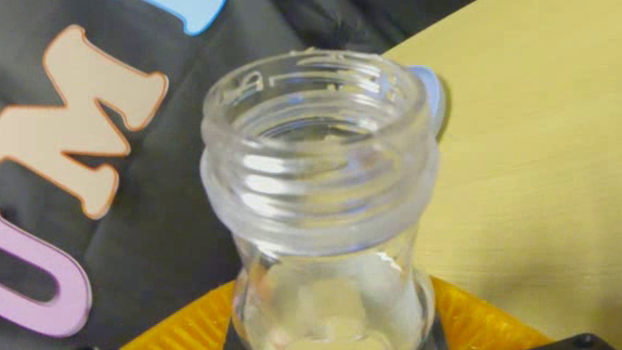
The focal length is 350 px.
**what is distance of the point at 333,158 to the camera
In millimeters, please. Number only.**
66

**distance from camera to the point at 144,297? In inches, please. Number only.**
24

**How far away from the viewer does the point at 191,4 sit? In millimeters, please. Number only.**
712

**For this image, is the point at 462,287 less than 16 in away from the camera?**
yes

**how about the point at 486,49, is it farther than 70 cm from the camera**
no

